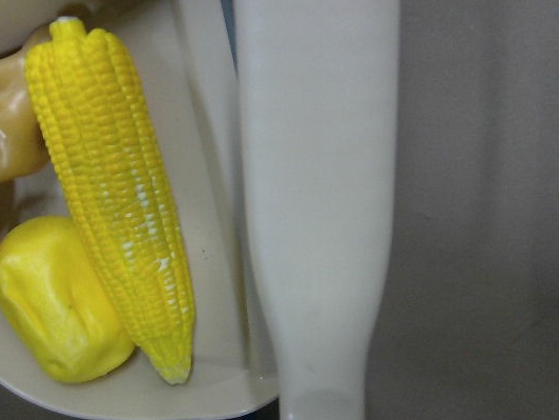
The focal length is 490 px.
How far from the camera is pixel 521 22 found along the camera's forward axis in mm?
235

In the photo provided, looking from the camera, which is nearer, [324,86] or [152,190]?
[324,86]

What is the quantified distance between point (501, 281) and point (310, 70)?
203 mm

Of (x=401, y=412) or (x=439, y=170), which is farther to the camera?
(x=401, y=412)

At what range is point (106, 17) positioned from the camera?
0.851 feet

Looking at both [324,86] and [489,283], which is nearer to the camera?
[324,86]

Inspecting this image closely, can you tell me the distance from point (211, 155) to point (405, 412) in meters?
0.188

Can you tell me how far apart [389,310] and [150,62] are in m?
0.190

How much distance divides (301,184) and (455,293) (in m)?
0.188

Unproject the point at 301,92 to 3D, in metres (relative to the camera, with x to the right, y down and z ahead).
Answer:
(0.005, -0.026, 0.107)

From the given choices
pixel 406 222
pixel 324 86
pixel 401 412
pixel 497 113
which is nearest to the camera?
pixel 324 86

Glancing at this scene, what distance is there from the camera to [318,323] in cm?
11.4

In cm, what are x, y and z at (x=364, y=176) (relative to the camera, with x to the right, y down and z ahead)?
(1.9, -0.8, 11.1)

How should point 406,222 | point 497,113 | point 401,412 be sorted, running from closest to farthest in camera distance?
point 497,113 → point 406,222 → point 401,412

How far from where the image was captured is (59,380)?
0.262m

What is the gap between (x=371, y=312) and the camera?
0.117 metres

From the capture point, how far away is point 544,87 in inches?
9.35

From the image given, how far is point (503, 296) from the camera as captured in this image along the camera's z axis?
0.860ft

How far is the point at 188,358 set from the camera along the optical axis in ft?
0.900

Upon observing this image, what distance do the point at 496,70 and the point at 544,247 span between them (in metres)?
0.094

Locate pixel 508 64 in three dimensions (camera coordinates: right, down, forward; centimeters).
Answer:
(11.2, -7.1, 23.9)

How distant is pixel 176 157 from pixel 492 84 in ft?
0.552

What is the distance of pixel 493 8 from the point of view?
23.6 centimetres
